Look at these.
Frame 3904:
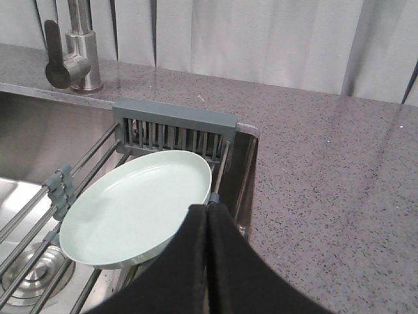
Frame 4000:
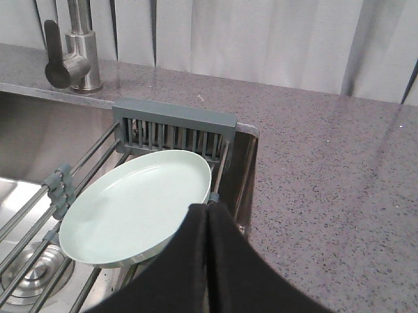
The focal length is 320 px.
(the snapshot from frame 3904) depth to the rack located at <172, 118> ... 19.2 inches
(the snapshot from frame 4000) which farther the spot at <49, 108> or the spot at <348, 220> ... the spot at <49, 108>
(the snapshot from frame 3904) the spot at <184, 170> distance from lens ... 16.5 inches
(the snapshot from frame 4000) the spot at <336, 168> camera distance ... 16.2 inches
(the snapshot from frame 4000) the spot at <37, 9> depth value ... 25.5 inches
